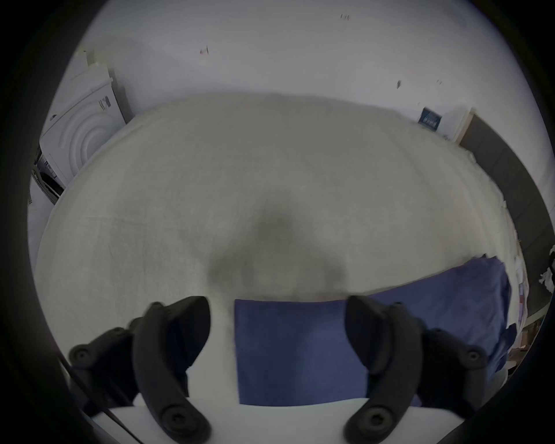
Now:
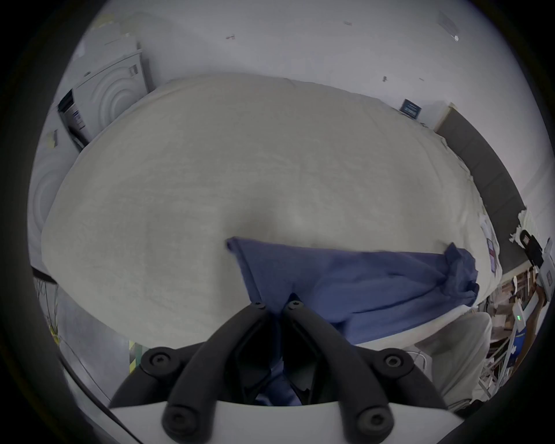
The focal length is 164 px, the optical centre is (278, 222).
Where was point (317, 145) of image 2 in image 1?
[325, 246]
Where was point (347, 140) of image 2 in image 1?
[382, 211]
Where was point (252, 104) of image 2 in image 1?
[215, 144]
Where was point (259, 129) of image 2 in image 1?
[210, 213]
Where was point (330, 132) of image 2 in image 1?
[350, 196]
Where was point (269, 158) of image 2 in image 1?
[221, 305]
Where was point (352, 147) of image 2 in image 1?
[392, 228]
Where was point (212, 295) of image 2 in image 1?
out of view
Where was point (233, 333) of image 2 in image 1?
on the gripper
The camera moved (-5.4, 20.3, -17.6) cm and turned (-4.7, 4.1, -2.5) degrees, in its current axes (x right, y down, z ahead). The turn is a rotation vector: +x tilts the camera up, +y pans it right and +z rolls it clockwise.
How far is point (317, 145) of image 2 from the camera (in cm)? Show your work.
In image 1: (325, 246)
Lens distortion: too large to triangulate
Depth by eye ≈ 36.5 cm
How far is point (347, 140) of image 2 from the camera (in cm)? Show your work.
In image 1: (382, 211)
Lens distortion: too large to triangulate
Depth by eye ≈ 39.8 cm
